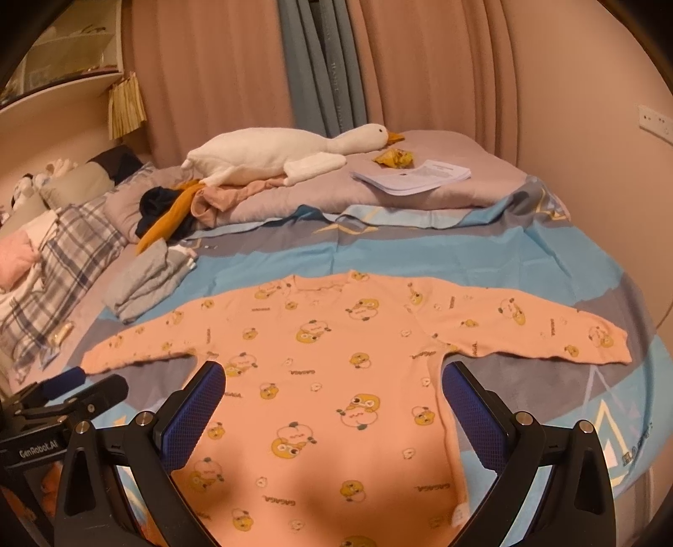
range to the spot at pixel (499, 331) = 29.5 cm
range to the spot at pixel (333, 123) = 115.8 cm
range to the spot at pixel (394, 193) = 55.2 cm
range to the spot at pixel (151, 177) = 88.9 cm
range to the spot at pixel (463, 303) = 34.9 cm
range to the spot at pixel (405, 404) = 25.7 cm
